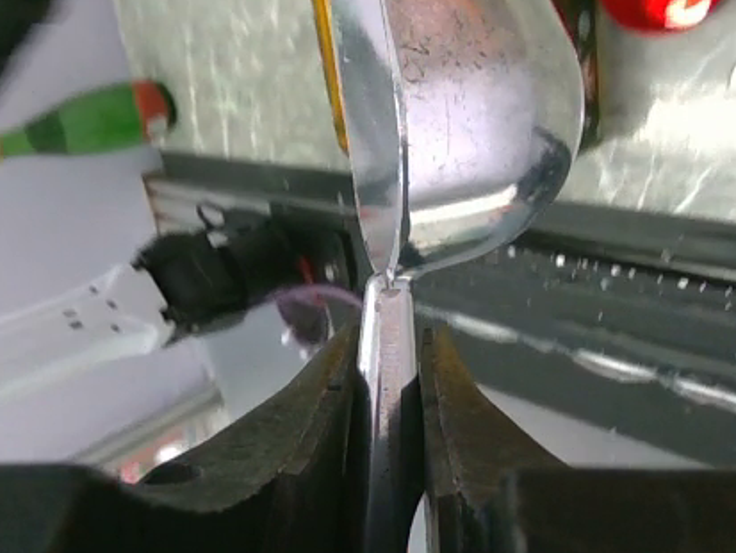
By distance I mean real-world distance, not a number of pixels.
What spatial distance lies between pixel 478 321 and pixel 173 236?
266 millimetres

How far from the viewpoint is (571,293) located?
431mm

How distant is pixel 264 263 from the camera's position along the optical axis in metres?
0.630

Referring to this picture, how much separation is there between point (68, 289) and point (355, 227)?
432 millimetres

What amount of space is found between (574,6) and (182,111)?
501 mm

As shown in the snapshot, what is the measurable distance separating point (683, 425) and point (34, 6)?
38.2 cm

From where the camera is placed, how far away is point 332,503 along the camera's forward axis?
9.4cm

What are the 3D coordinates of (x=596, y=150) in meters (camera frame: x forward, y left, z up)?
(0.379, -0.126, 0.070)

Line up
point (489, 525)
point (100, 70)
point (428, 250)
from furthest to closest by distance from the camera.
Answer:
point (100, 70)
point (428, 250)
point (489, 525)

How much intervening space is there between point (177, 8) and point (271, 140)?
6.48 inches

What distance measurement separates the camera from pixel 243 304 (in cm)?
61.0

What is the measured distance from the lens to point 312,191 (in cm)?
61.5

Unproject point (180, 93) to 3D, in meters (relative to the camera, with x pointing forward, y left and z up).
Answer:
(0.728, 0.191, 0.188)

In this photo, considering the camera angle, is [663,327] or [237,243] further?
[237,243]

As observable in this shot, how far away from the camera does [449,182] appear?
0.343 ft

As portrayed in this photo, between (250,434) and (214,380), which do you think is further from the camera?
(214,380)

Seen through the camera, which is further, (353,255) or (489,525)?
(353,255)

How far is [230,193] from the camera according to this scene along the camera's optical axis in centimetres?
73.1

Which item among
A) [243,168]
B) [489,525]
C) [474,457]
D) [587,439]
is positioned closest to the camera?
[489,525]

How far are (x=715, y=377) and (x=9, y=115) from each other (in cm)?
73.0

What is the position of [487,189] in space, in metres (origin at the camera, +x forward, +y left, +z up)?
(0.109, -0.019, 0.014)

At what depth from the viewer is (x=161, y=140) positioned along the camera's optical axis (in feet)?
2.642

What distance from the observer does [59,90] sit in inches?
31.19
